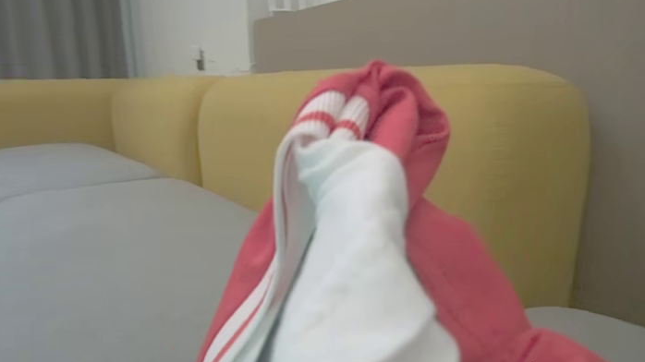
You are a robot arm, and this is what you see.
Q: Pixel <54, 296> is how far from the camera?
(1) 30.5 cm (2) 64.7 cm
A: (2)
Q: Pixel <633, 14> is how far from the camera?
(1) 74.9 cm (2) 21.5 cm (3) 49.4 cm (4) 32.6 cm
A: (1)
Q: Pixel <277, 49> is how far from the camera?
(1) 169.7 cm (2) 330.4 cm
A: (1)
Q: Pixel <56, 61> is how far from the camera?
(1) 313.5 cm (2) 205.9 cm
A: (1)
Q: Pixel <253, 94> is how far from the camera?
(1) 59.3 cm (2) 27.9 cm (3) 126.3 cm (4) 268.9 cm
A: (3)
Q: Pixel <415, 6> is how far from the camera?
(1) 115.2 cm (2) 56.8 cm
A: (1)
